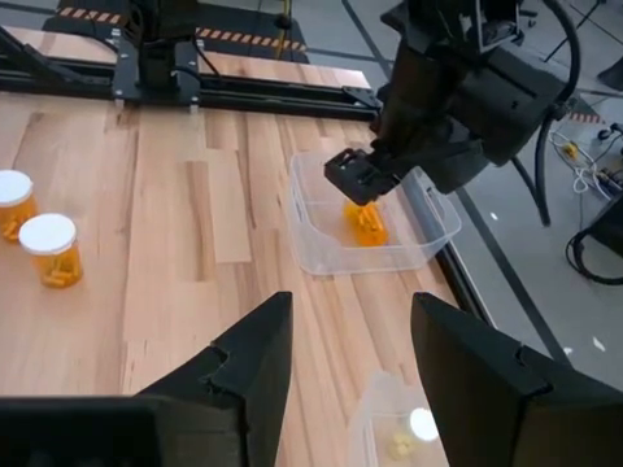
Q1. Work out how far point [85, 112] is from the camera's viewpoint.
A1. 60.2 centimeters

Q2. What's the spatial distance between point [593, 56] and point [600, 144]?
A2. 172.2 centimeters

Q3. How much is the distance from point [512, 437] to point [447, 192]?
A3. 36.0 centimeters

